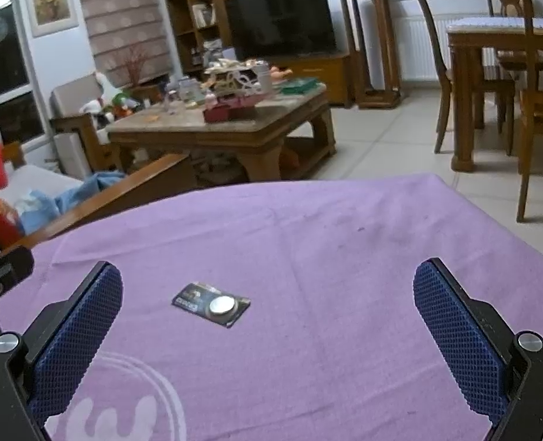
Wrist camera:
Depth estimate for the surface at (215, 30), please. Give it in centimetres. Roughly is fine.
Depth: 382 cm.
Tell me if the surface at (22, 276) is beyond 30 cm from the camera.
no
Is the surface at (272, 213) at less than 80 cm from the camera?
yes
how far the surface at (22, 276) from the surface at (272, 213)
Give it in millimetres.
244 mm or so.
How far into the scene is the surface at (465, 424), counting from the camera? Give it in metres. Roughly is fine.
The surface at (465, 424) sits about 0.14 m away.
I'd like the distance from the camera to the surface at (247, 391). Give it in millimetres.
It's roughly 196 mm from the lens.
